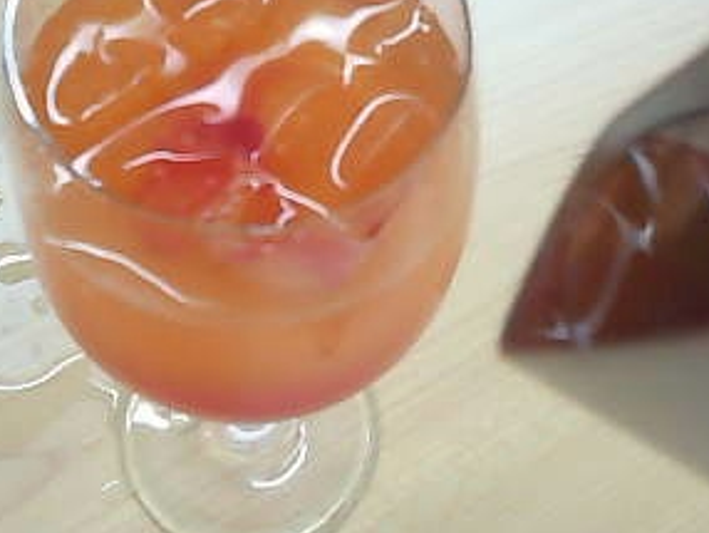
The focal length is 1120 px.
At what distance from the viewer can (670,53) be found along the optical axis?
398 mm

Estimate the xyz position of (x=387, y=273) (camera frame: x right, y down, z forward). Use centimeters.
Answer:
(0.5, 0.1, 17.1)

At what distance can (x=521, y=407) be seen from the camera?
34.1 cm

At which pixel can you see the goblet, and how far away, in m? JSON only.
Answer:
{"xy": [241, 189], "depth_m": 0.166}

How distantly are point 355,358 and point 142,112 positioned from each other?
0.052 m

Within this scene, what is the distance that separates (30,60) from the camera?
17.0 centimetres

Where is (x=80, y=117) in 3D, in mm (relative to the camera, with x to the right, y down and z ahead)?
(-41, -23, 167)

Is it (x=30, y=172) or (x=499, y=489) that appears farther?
(x=499, y=489)

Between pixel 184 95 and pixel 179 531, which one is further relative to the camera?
pixel 179 531

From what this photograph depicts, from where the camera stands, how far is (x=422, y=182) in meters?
0.170

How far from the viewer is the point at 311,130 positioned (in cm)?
17.2

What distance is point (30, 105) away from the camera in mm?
166

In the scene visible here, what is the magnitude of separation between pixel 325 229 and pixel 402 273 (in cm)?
2.1

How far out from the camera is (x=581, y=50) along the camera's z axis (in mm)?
396

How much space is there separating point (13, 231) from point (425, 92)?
214mm

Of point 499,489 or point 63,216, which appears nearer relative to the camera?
point 63,216

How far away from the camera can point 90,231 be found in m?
0.160

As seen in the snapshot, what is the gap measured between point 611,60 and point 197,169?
0.262 meters
